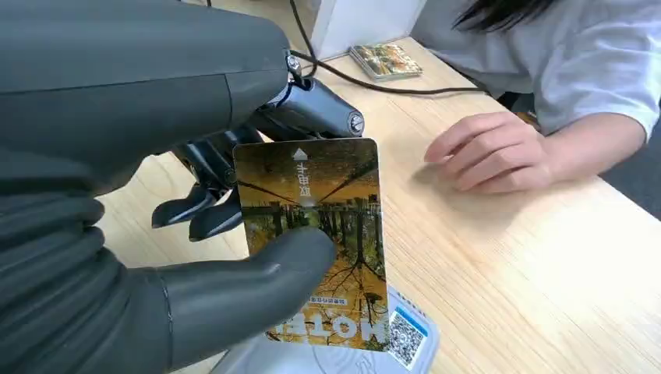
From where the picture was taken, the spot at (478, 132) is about 26.7 cm away.
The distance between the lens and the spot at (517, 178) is 25.9 cm.
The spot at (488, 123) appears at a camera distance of 26.9 cm.
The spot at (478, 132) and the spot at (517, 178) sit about 4.7 cm from each other.
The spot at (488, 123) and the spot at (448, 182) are 6.0 cm apart.
